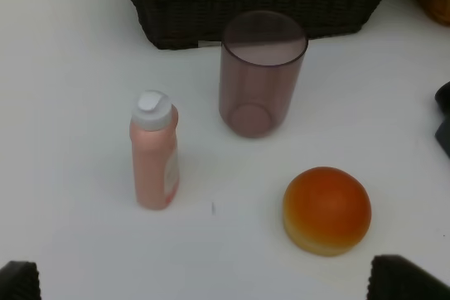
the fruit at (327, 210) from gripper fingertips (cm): 26
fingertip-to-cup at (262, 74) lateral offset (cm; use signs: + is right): 5
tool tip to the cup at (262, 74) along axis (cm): 27
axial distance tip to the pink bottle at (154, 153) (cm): 22
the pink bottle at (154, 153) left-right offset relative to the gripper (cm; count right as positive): -3
